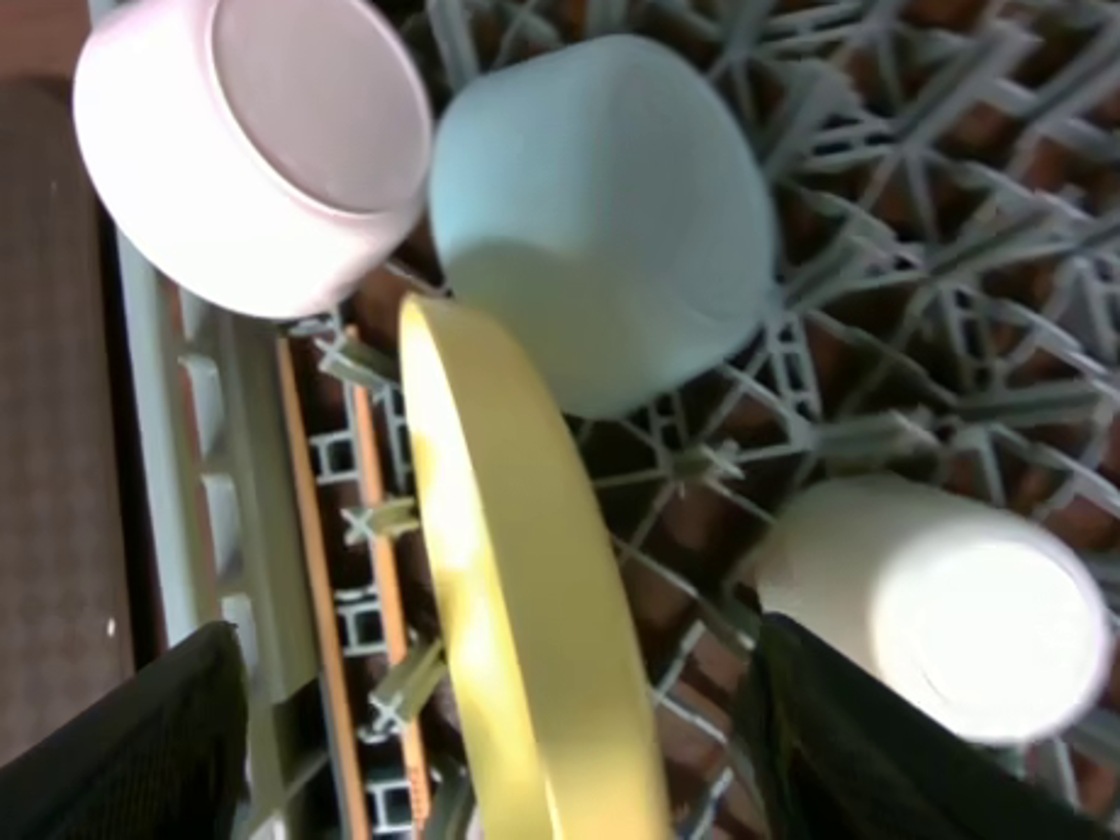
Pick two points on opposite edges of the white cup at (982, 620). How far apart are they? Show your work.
Actual size ≈ 10.1 cm
Edges: (793, 499), (1099, 695)
Size in the image = sqrt((1099 - 793)^2 + (695 - 499)^2) = 363 px
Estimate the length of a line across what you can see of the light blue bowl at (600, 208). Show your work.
Actual size ≈ 10.4 cm
Edges: (522, 64), (682, 384)
Size in the image = sqrt((682 - 522)^2 + (384 - 64)^2) = 358 px
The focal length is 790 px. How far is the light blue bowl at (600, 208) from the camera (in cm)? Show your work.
Depth = focal length * actual size / size in the image = 790 * 10.4 / 358 = 22.9 cm
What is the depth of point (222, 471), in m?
0.263
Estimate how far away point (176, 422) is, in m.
0.240
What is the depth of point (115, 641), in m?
0.327
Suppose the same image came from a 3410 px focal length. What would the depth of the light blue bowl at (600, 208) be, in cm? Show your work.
Depth = focal length * actual size / size in the image = 3410 * 10.4 / 358 = 99.1 cm
